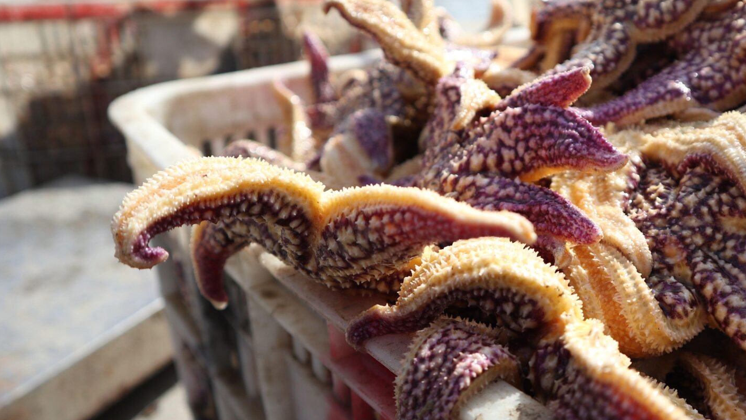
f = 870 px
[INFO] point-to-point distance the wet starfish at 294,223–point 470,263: 85 millimetres
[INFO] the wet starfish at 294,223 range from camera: 366 millimetres
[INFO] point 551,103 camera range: 376 millimetres
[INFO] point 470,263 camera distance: 329 millimetres
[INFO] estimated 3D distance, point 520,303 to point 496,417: 45 millimetres
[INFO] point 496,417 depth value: 310 millimetres
